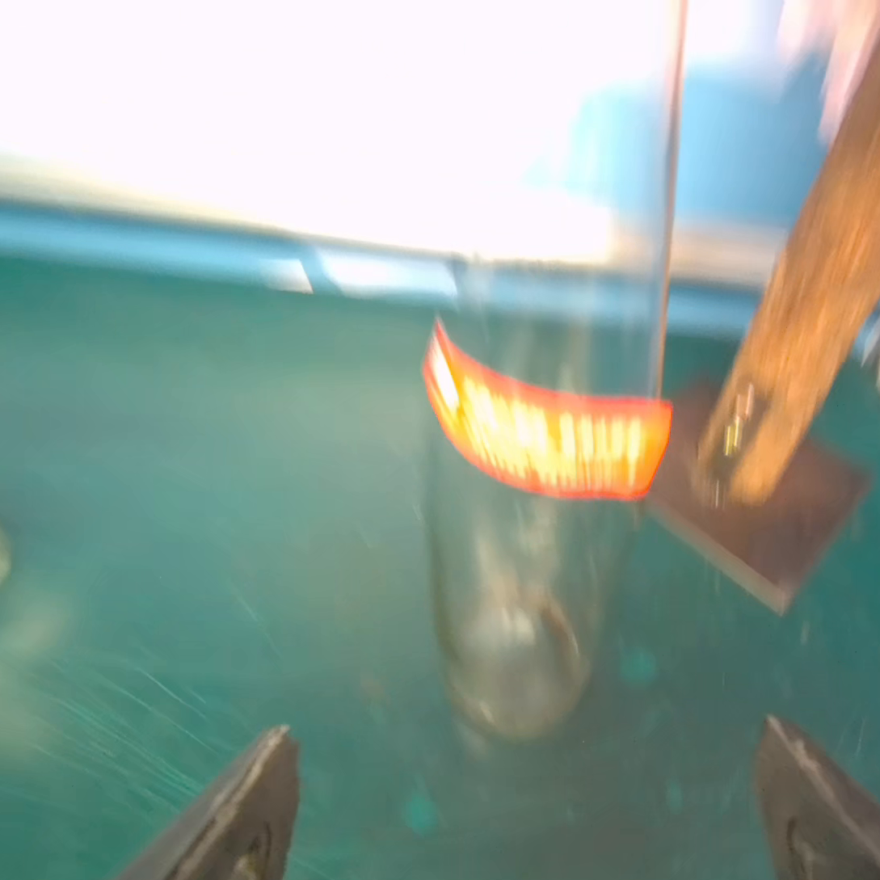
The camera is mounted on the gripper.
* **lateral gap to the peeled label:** 13 millimetres to the right.
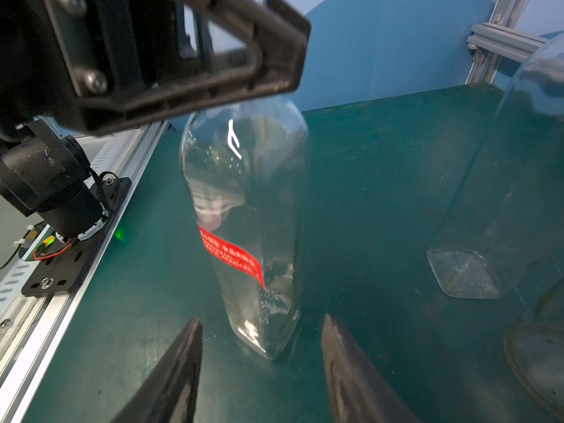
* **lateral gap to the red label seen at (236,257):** 12 millimetres to the left.
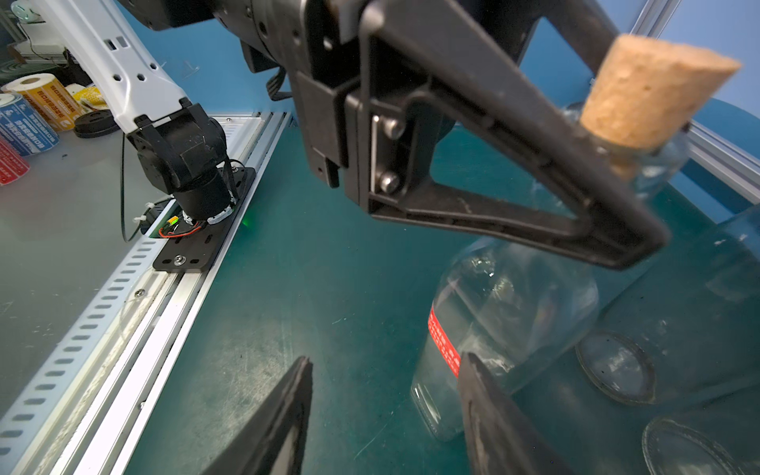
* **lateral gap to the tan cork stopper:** 61 millimetres to the right.
